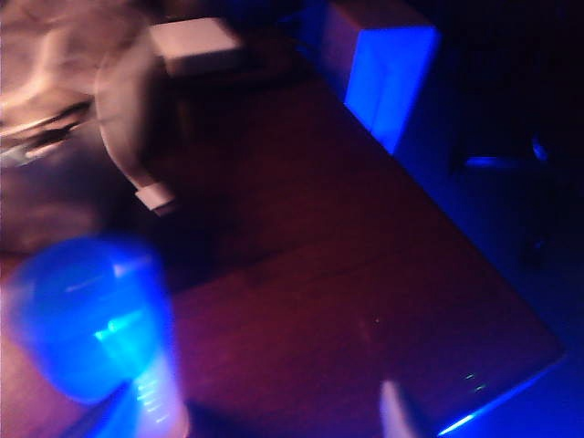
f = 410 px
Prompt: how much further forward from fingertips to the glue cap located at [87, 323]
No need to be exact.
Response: 30 mm.

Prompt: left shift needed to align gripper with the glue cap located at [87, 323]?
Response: Yes.

